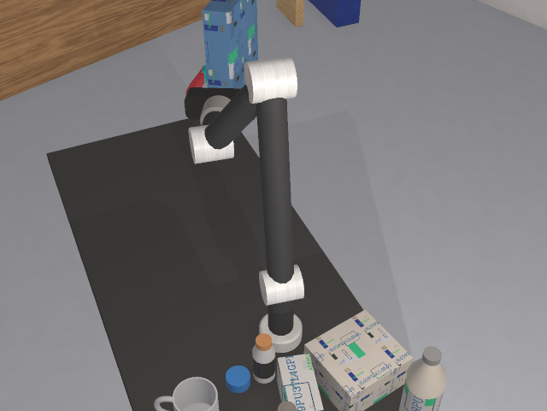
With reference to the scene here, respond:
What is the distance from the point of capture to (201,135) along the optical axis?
1.258 meters

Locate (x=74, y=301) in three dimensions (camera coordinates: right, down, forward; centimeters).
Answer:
(-65.1, 31.5, 235.6)

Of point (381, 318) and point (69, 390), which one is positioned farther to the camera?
point (381, 318)

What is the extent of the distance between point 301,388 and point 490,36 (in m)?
2.861

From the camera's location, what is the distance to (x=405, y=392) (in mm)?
1233

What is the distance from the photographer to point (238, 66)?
4.964 feet

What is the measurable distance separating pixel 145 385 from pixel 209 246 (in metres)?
0.382

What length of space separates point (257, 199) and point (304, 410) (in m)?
0.639

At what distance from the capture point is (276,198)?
121.5cm

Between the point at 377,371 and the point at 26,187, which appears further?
the point at 26,187

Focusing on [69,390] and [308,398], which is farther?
[69,390]

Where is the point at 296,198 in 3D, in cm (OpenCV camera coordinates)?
(8.6, -2.8, 273.6)

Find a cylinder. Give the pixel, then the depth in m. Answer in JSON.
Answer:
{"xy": [238, 379], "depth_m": 1.343}

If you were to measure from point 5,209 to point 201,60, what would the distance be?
4.098 feet

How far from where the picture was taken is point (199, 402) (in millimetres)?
1327

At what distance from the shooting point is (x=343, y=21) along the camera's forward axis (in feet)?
12.159

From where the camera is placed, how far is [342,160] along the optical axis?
2.906m

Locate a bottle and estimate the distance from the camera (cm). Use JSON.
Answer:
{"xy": [263, 359], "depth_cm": 131.3}

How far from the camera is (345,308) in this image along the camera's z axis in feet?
4.915
